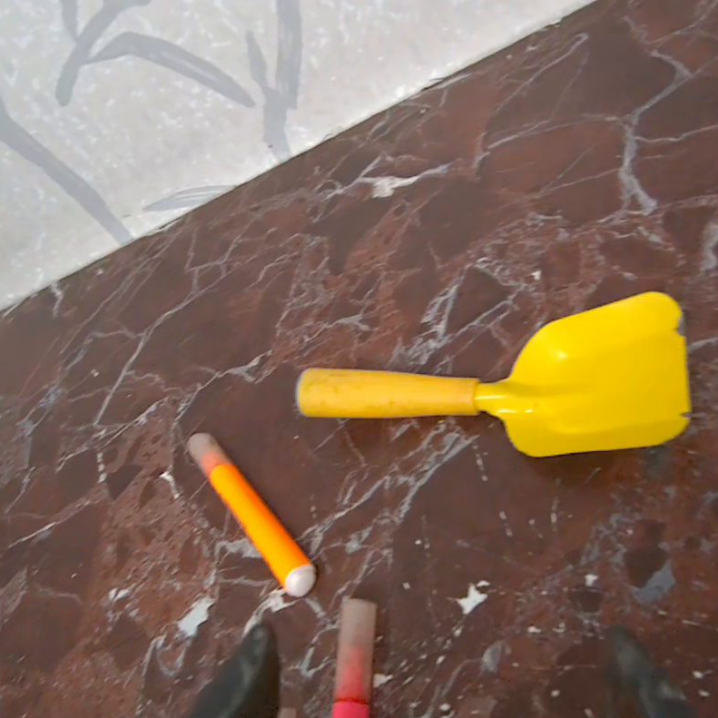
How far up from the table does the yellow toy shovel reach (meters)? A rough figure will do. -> It stands 0.03 metres high.
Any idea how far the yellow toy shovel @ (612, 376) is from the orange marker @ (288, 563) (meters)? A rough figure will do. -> I'd say 0.18 metres.
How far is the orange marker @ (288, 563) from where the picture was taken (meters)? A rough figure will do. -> Somewhere near 0.30 metres.
